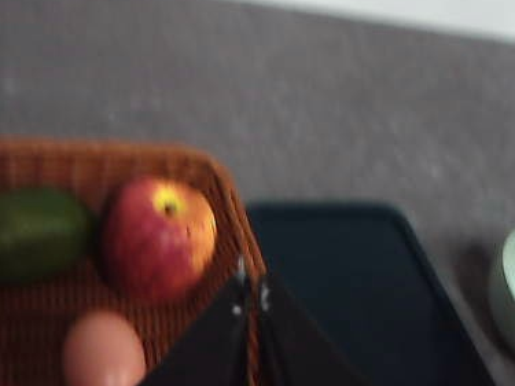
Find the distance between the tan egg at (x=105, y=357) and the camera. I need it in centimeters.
33.1 cm

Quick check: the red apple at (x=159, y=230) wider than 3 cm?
yes

